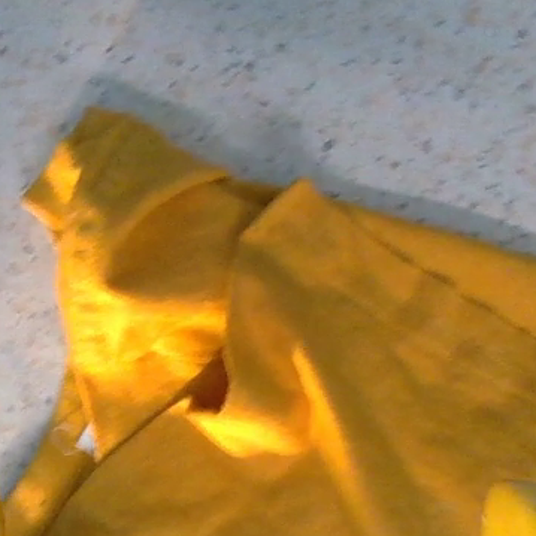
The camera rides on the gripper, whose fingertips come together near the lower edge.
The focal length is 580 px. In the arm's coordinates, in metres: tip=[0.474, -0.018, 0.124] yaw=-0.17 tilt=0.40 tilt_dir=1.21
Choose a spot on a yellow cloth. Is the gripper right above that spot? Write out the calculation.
Yellow cloth: at (309, 376)
Spot straight below the gripper: (221, 397)
Error right in the picture ≈ 0.027 m
Error up in the picture ≈ 0.004 m
Picture right, in the arm's axes = (cos(yaw), sin(yaw)) = (cos(-0.17), sin(-0.17)) = (0.986, -0.169)
Picture up, in the arm's axes = (-sin(yaw), cos(yaw)) = (0.169, 0.986)
Move = error right × picture right + error up × picture up = 0.027 × (0.986, -0.169) + 0.004 × (0.169, 0.986) = (0.027, -0.001) m
New position = tip + move = (0.474, -0.018) + (0.027, -0.001) = (0.501, -0.019) m
Distance to move = √(0.027² + (-0.001)²) = 0.027 m
Lined up (within 0.02 m)? 0.027 ≥ 0.02, so no
